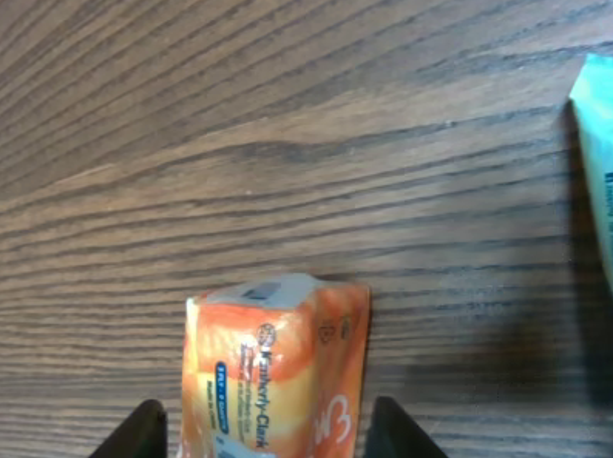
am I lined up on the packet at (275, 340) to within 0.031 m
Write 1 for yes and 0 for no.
1

